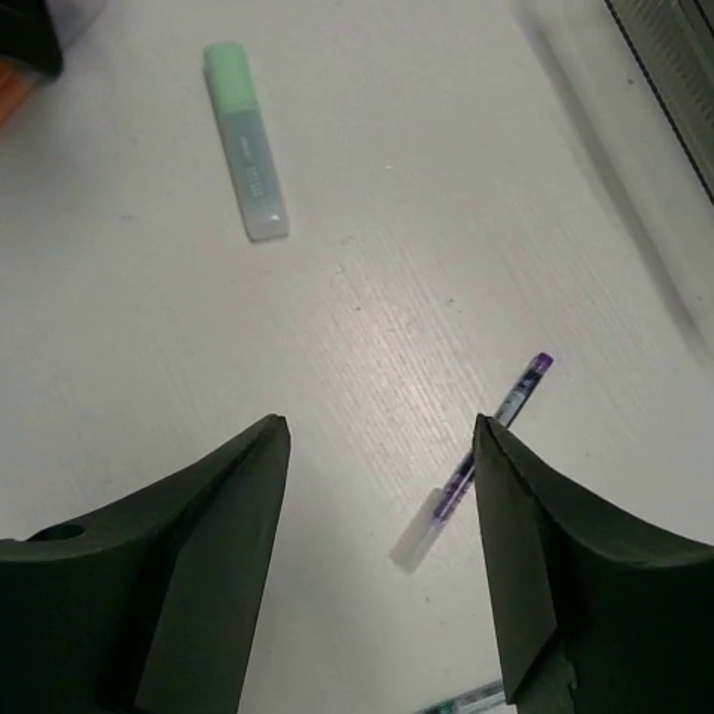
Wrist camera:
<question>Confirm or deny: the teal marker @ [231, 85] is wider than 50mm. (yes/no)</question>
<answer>no</answer>
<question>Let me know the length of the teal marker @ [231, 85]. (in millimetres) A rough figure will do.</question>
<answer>around 119mm</answer>
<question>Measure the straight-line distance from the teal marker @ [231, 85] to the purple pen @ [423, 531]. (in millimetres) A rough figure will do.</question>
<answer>around 274mm</answer>
